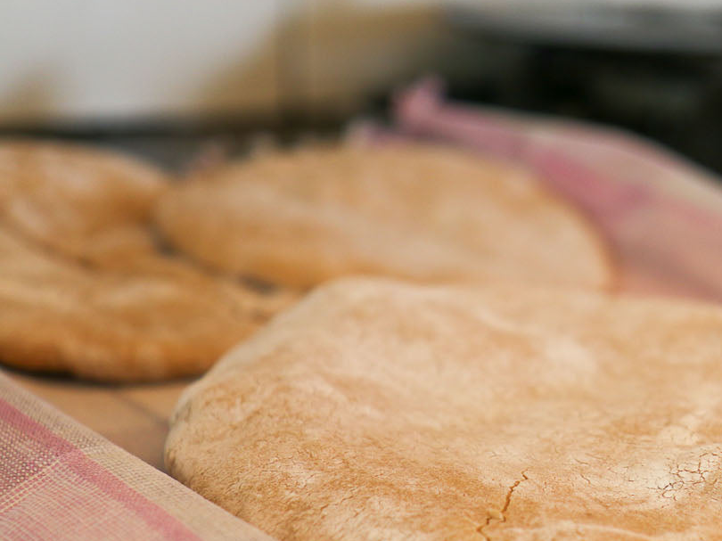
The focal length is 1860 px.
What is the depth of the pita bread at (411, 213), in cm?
71.0
